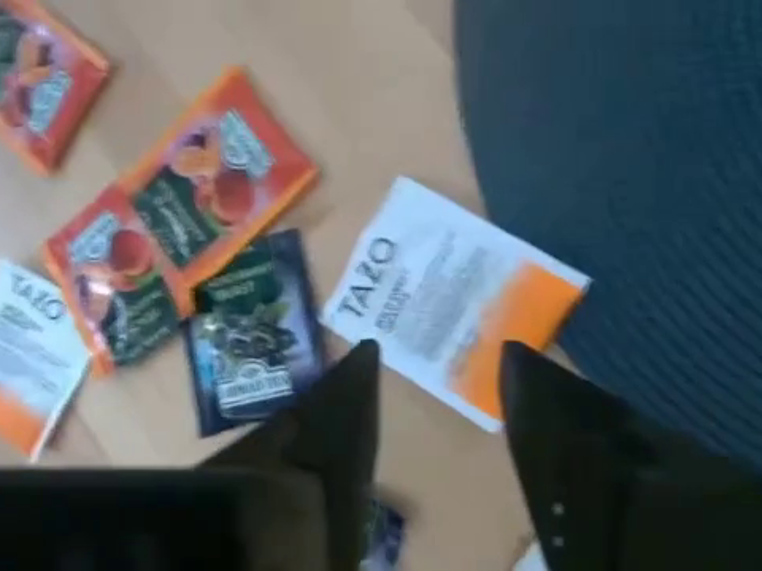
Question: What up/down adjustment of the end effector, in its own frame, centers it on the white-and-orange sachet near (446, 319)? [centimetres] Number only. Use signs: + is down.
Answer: 2.5

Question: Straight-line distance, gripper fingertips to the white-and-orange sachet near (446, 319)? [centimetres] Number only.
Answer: 8.5

